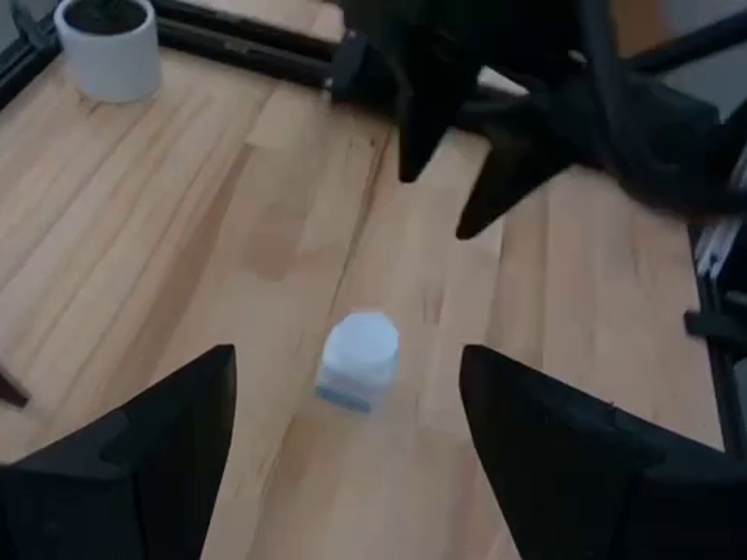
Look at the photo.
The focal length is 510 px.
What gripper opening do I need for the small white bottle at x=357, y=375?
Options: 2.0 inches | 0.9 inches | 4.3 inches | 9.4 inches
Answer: 2.0 inches
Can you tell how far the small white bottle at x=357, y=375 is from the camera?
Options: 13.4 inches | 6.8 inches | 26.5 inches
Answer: 13.4 inches
